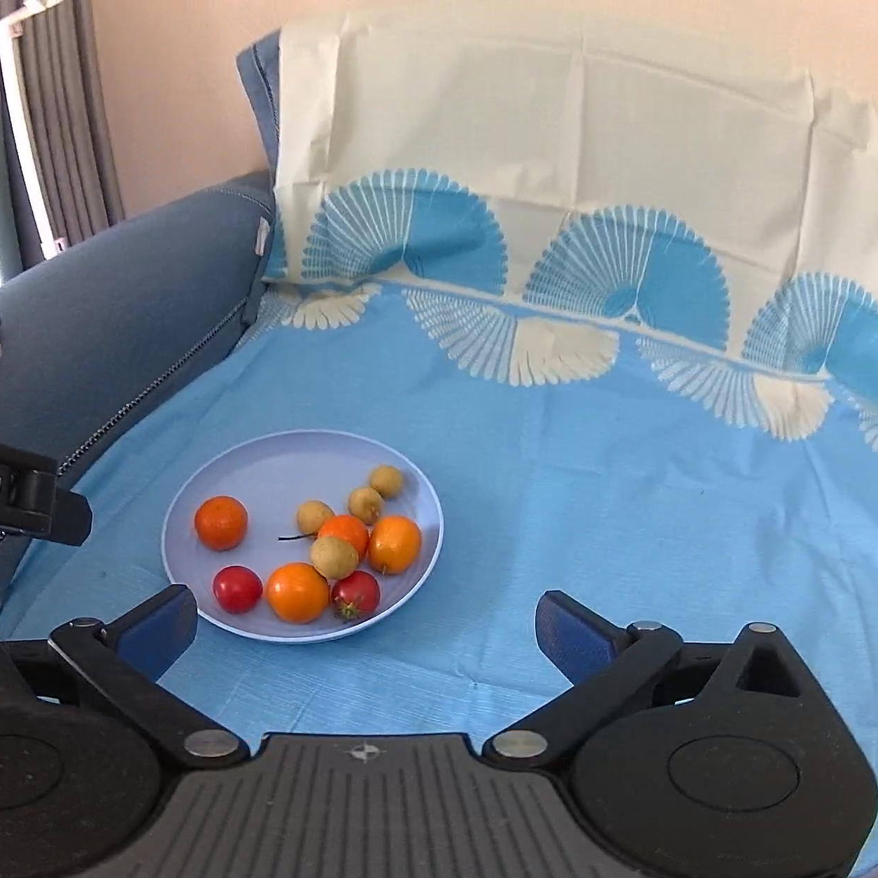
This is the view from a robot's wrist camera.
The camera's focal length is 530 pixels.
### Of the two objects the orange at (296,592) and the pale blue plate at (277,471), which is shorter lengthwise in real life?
the orange

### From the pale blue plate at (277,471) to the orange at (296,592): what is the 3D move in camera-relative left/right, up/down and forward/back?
right 3.0 cm, down 7.0 cm, back 10.9 cm

